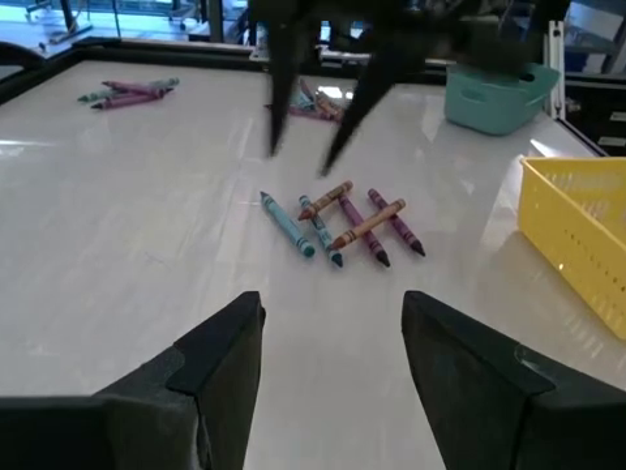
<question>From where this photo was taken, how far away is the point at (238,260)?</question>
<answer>It's 0.316 meters away.</answer>
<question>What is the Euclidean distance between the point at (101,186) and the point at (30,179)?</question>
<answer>Around 0.068 meters.</answer>
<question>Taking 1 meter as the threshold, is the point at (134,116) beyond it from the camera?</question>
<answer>nope</answer>
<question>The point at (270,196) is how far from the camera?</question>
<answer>Its depth is about 0.376 meters.</answer>
